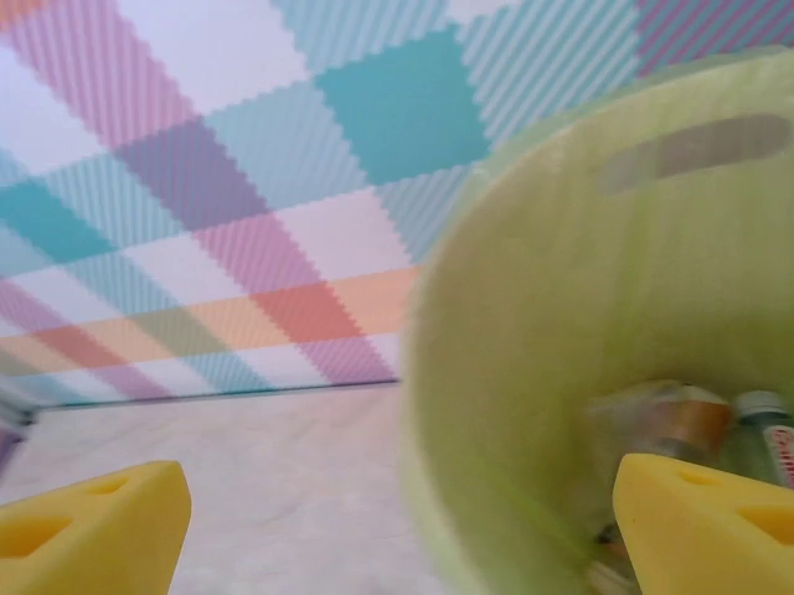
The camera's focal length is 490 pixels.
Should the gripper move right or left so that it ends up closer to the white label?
right
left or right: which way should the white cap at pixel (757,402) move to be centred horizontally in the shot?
left
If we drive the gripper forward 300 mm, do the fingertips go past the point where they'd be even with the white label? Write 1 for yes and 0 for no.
1
